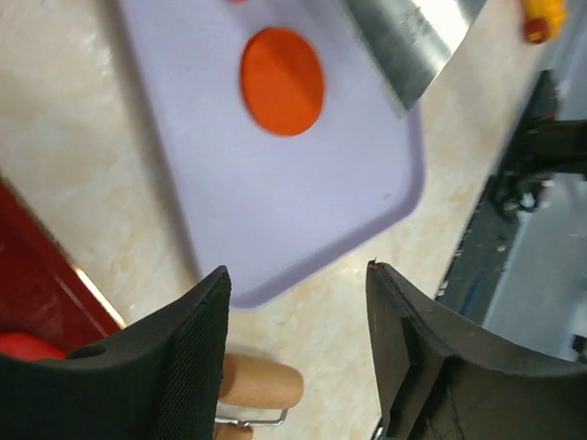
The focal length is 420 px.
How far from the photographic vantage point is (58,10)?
0.181 m

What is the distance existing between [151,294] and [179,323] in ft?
0.479

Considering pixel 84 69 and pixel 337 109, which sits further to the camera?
pixel 337 109

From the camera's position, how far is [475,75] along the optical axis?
0.415 meters

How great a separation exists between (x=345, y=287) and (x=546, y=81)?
0.408m

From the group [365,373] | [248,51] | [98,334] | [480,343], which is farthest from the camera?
[365,373]

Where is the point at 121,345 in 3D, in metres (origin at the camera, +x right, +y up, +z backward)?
(-0.032, -0.024, -0.079)

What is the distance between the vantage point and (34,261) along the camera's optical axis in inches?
7.28

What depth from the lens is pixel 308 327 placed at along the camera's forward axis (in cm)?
31.2

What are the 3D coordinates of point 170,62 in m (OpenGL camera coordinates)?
(-0.062, 0.080, -0.213)

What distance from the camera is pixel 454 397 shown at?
6.8 centimetres

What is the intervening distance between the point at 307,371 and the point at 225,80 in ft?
0.710

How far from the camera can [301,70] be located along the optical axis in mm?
263

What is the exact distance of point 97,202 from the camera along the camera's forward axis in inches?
7.99

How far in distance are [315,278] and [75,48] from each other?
20.5 centimetres

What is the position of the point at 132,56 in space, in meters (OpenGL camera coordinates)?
(-0.077, 0.079, -0.203)

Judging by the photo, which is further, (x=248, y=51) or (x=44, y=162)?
(x=248, y=51)

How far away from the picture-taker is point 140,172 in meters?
0.214

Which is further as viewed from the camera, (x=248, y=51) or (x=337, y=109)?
(x=337, y=109)

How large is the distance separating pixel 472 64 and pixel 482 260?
0.218 metres

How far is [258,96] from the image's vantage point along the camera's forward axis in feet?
0.807

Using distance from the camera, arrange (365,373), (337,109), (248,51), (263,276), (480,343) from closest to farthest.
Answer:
(480,343), (248,51), (263,276), (337,109), (365,373)

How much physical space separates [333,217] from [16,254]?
0.638 feet
